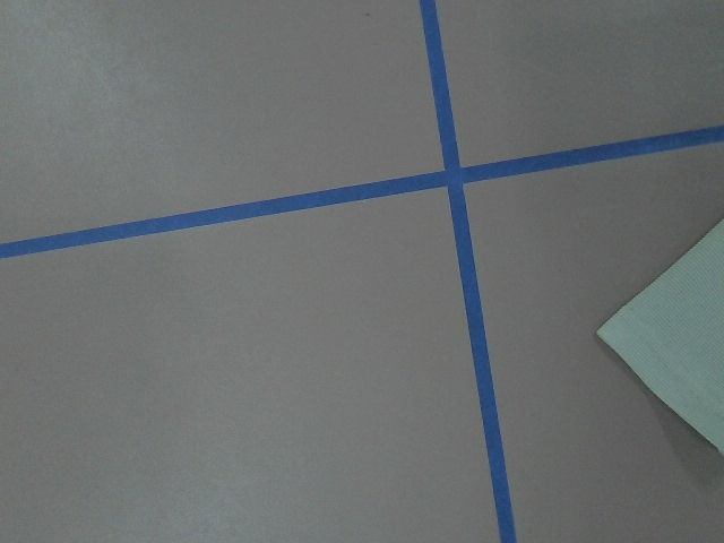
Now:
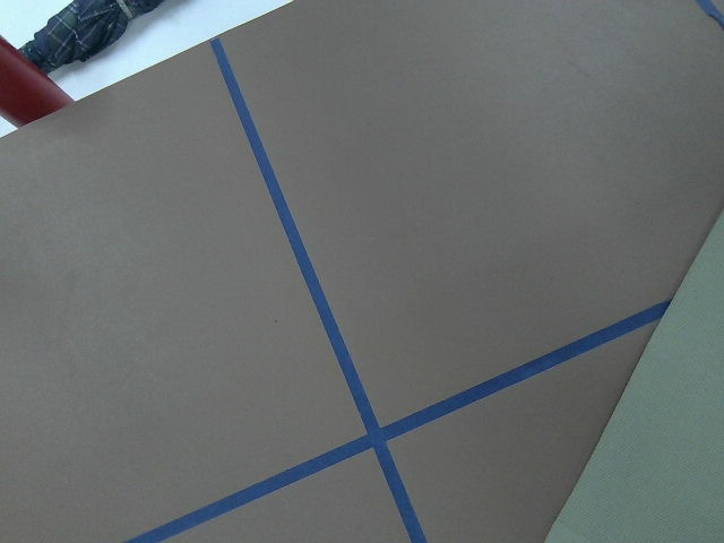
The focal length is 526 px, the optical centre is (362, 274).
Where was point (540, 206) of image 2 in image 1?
out of view
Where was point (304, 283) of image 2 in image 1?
out of view
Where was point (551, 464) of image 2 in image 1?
[640, 250]
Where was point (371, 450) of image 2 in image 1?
[444, 189]
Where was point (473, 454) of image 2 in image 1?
[558, 219]
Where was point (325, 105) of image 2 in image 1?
out of view
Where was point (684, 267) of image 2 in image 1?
out of view
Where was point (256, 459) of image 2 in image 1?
[315, 167]
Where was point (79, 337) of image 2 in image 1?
out of view
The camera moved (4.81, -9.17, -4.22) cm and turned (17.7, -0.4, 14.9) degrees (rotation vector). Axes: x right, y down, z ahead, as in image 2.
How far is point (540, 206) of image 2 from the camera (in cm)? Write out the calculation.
In image 1: out of view, so can't triangulate
Estimated depth ≈ 41.9 cm
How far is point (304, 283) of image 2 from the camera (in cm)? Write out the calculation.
In image 1: out of view, so can't triangulate
Estimated depth ≈ 42.9 cm
